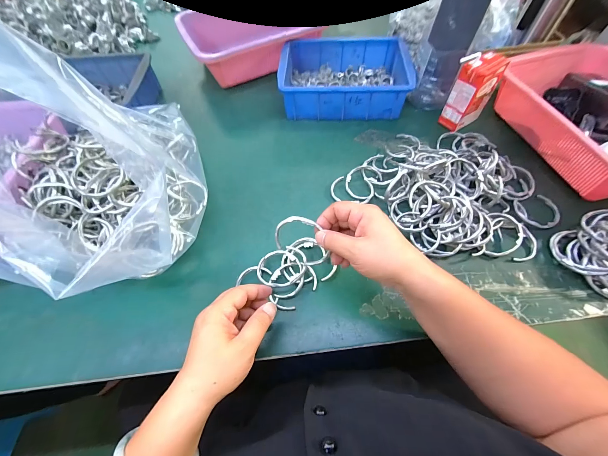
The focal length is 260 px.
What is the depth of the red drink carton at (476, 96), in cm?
44.6
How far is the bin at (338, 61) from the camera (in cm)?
51.9
